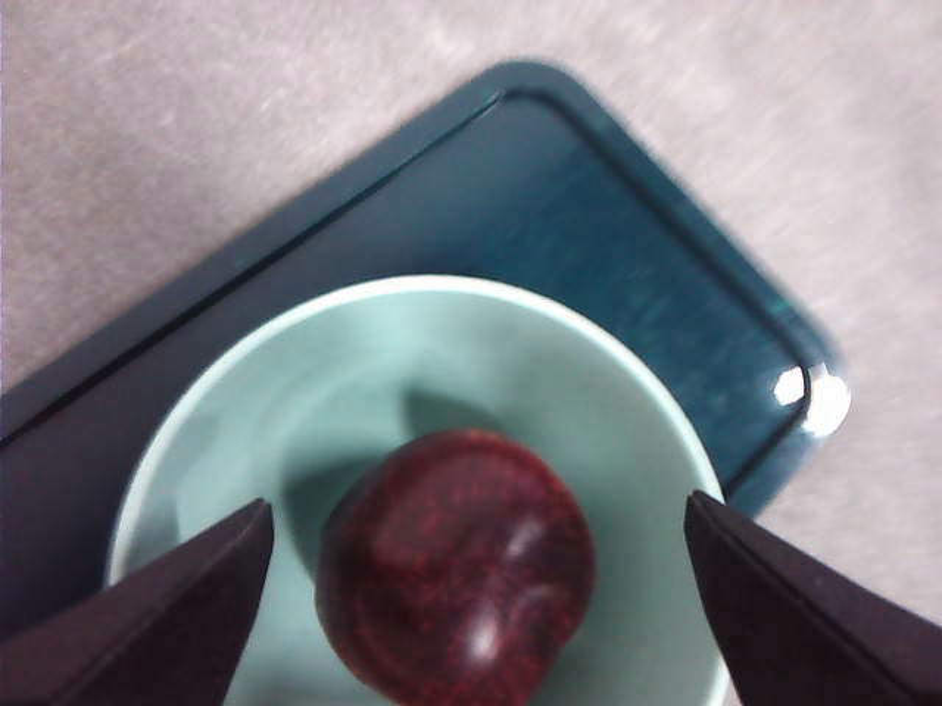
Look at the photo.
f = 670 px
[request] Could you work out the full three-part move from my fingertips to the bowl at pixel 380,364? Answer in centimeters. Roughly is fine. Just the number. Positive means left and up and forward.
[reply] (3, 1, 6)
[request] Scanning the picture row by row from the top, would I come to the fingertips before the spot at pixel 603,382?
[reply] no
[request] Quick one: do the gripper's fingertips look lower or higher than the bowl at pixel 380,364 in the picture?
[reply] lower
